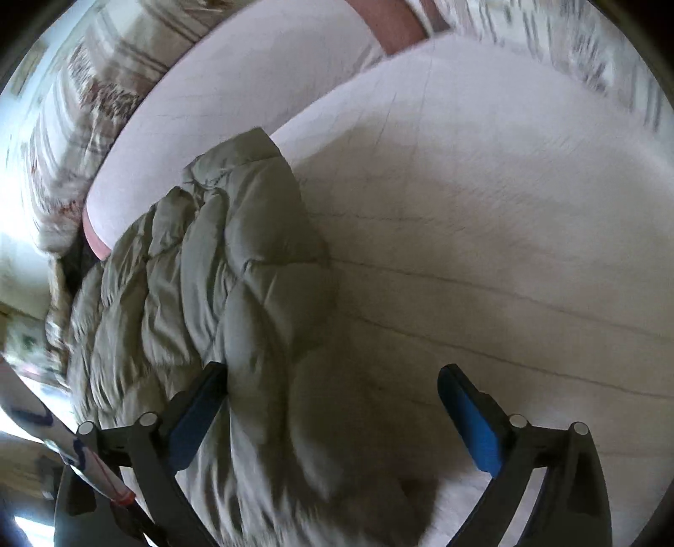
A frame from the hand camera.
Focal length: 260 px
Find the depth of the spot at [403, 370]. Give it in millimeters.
120 millimeters or so.
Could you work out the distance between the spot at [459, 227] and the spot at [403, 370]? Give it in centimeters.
Just about 8.4 centimeters.
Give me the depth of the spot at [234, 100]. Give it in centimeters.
Somewhere near 27.6 centimeters.
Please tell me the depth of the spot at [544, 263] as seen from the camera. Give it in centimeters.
10.0 centimeters from the camera.
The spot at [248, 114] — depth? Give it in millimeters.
I'd say 297 millimeters.
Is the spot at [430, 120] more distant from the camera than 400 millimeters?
no
